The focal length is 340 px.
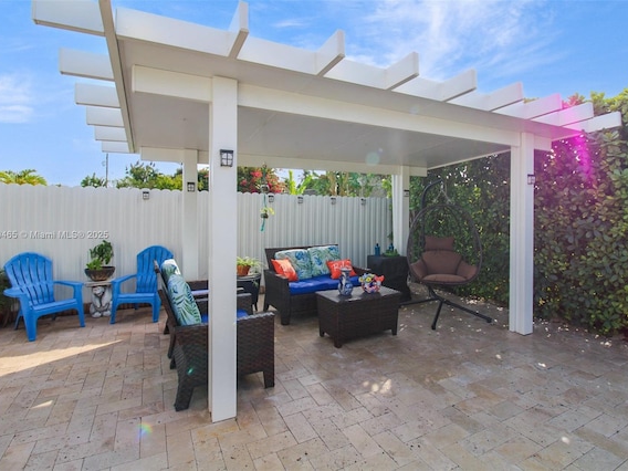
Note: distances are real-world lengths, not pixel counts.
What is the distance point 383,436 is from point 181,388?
1580 millimetres

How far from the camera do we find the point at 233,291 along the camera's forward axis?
107 inches

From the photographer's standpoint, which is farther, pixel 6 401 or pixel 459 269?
pixel 459 269

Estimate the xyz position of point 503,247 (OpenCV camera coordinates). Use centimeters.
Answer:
(311, 19, 553)

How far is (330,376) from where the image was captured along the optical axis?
130 inches

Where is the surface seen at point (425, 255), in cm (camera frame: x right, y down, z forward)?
(194, 36, 591)

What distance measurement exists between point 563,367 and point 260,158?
16.6 feet

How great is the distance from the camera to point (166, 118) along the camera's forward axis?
147 inches

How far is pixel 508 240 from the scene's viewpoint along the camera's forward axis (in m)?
5.45

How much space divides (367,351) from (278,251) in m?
2.61

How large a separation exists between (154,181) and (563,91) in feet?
38.3

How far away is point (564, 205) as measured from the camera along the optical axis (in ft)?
15.4

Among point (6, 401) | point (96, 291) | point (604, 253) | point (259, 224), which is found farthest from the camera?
point (259, 224)

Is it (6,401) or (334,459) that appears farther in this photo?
(6,401)

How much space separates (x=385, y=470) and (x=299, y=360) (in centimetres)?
171

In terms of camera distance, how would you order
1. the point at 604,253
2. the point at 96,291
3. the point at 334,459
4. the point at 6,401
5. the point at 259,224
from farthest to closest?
the point at 259,224
the point at 96,291
the point at 604,253
the point at 6,401
the point at 334,459

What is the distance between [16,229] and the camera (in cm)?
507

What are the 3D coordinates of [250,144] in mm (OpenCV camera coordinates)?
(-919, -1320, 4957)

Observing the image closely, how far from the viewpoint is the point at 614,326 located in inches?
166

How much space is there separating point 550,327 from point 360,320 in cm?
284

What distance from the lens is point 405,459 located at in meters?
2.15

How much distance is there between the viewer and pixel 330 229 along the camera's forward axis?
7.60 metres
